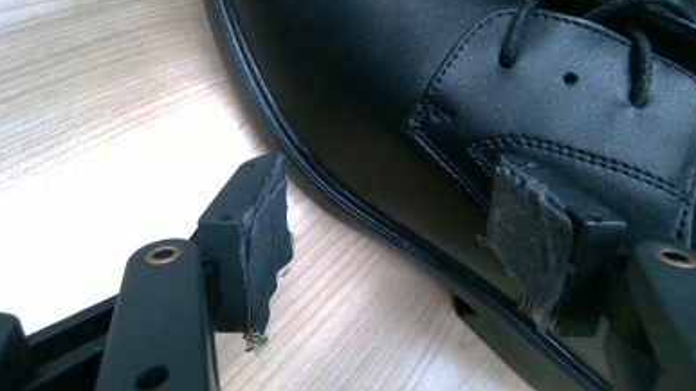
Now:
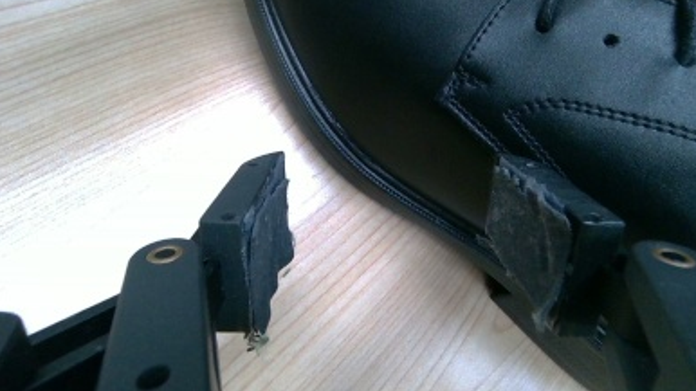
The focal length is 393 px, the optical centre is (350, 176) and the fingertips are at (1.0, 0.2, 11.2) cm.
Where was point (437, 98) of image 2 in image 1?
[403, 129]
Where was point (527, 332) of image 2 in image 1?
[494, 348]
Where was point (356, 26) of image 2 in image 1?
[321, 52]
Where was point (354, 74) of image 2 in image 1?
[320, 100]
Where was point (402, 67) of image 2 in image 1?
[368, 96]
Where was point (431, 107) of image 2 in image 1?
[397, 137]
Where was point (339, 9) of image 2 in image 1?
[305, 34]
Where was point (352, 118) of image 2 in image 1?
[319, 143]
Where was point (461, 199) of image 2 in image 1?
[426, 225]
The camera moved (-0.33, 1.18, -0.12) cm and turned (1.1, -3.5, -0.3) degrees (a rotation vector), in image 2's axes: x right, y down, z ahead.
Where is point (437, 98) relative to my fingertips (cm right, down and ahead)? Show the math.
Match in image 1: (403, 129)
Lens distortion: small
Without the rotation = (403, 129) rotated by (-1.1, 3.5, 0.3) degrees = (428, 137)
Disparity in y = 137 − 98 = 39 px
Pixels from centre = 137 − 176 = -39 px
Depth = (focal length × move down − pixels from centre × move ahead) / disparity = (393 × 1.18 − (-39) × (-0.12)) / 39 = (463.74 − 4.68) / 39 = 459.06 / 39 = 11.8 cm
Right of the camera = (x − centre x) × depth / focal length = (437 − 350) × 11.8 / 393 = 2.6 cm
Down from the camera = (y − centre y) × depth / focal length = (98 − 176) × 11.8 / 393 = -2.3 cm
Offset = (right, down, depth) − fingertips = (2.6, -2.3, 11.8) − (1.0, 0.2, 11.2) = (1.6, -2.5, 0.6) cm
Between the fingers? no
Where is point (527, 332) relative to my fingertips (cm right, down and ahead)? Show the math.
Match in image 1: (494, 348)
Lens distortion: small
Without the rotation = (494, 348) rotated by (-1.1, 3.5, 0.3) degrees = (522, 362)
Disparity in y = 362 − 332 = 30 px
Pixels from centre = 362 − 176 = 186 px
Depth = (focal length × move down − pixels from centre × move ahead) / disparity = (393 × 1.18 − 186 × (-0.12)) / 30 = (463.74 − (-22.32)) / 30 = 486.06 / 30 = 16.2 cm
Right of the camera = (x − centre x) × depth / focal length = (527 − 350) × 16.2 / 393 = 7.3 cm
Down from the camera = (y − centre y) × depth / focal length = (332 − 176) × 16.2 / 393 = 6.4 cm
Offset = (right, down, depth) − fingertips = (7.3, 6.4, 16.2) − (1.0, 0.2, 11.2) = (6.3, 6.2, 5.0) cm
Between the fingers? no
